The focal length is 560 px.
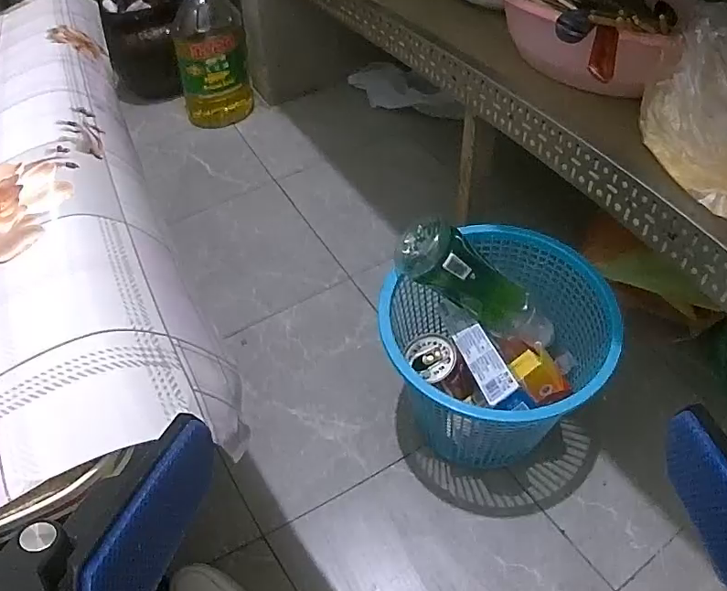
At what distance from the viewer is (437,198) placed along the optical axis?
3.311ft

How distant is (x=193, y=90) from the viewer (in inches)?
45.16

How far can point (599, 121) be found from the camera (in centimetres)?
52.2

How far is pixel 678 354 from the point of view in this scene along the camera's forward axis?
2.480 feet

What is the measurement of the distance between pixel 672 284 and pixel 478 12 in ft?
1.52

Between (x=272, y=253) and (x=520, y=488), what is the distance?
1.797ft

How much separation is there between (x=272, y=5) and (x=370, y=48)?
286 mm

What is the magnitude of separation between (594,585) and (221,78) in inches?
45.10

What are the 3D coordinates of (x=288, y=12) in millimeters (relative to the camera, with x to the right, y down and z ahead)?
(-176, -602, 1096)

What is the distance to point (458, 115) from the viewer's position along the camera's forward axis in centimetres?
114.6

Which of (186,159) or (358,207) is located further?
(186,159)

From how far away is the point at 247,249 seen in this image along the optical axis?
955 mm

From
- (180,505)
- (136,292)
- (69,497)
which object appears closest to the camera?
(180,505)

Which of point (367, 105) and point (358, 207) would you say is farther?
point (367, 105)

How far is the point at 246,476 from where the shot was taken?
69.4 cm

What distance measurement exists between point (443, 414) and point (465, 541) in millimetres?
195

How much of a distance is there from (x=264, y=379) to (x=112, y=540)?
726 mm

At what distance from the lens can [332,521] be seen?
2.133 ft

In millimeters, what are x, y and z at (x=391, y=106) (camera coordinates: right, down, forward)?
(56, -409, 1175)

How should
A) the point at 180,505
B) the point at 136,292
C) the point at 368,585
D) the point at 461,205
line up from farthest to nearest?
1. the point at 461,205
2. the point at 368,585
3. the point at 136,292
4. the point at 180,505

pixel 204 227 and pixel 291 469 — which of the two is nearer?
pixel 291 469

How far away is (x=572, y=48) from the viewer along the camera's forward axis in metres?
0.51

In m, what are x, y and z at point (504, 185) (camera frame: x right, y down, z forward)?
(0.268, -0.211, 1.042)
